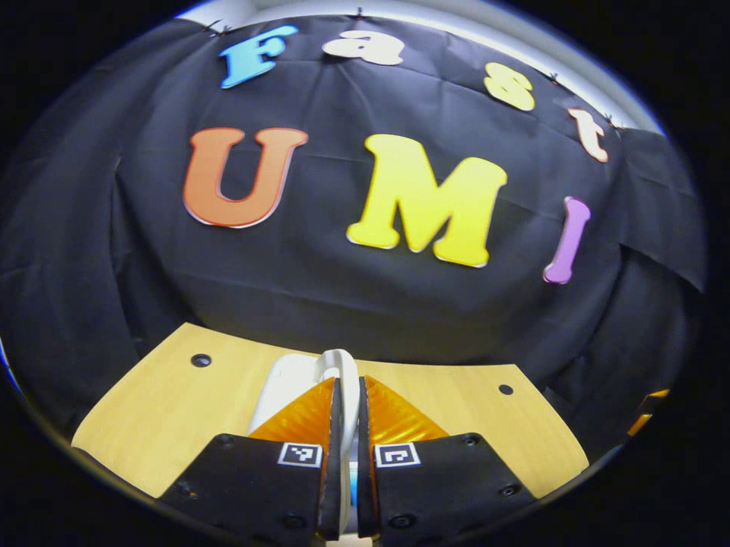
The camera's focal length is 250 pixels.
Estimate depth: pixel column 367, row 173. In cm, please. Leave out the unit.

46.5

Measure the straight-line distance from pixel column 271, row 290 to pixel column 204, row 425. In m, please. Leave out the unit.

0.368

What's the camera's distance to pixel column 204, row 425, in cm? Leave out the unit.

26.6

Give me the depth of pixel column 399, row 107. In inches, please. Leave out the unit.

16.7

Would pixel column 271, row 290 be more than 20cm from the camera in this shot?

Yes

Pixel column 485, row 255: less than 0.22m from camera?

No

